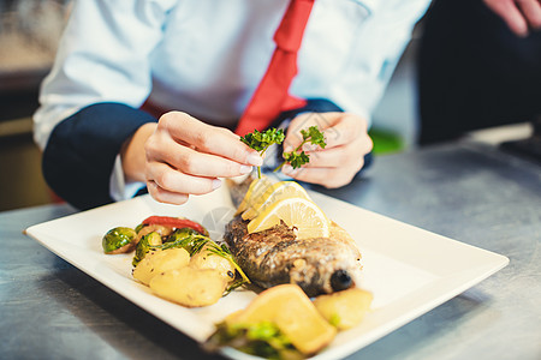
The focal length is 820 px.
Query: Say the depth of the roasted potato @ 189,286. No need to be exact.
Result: 64 cm.
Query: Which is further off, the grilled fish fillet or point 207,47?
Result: Point 207,47 is the more distant one.
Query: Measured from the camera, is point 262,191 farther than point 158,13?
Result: no
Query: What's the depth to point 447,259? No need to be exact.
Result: Approximately 73 cm.
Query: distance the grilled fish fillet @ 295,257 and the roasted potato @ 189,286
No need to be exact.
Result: It's about 9 cm.
